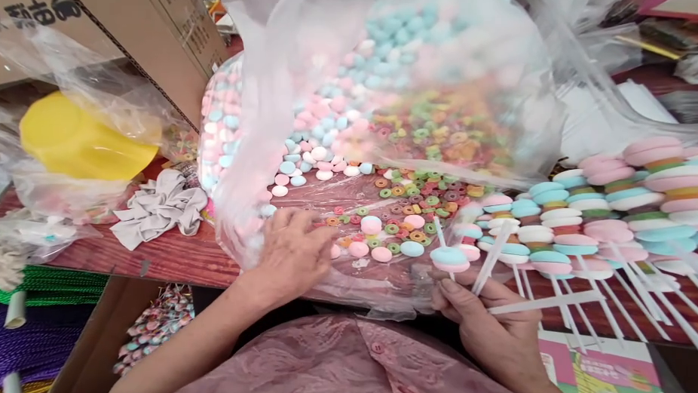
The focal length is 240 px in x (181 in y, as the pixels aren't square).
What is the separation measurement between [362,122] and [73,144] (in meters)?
0.430

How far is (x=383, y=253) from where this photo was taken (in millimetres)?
320

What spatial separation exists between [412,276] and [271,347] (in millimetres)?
197

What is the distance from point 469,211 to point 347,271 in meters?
0.184

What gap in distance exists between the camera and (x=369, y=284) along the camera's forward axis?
0.289 meters

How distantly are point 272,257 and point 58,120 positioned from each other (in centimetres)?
40.5

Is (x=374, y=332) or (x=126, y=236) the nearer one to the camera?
(x=374, y=332)

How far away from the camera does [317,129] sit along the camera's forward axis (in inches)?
14.39

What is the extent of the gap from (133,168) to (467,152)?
20.07 inches

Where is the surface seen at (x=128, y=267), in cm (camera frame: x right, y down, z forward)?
(-35.1, 15.1, 29.9)

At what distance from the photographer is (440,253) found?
0.249 meters

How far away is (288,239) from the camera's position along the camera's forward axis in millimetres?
234

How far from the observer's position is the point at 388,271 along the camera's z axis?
0.309 meters

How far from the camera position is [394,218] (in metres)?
0.361

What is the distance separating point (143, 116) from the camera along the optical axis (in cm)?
31.3

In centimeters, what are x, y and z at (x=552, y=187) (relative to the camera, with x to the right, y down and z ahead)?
(20.9, -1.1, 32.0)

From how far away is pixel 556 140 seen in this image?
0.330 m

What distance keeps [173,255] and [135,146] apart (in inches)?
9.53

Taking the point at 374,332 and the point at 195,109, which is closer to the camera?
the point at 374,332

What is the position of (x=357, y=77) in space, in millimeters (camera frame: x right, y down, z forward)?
(7, -252, 408)
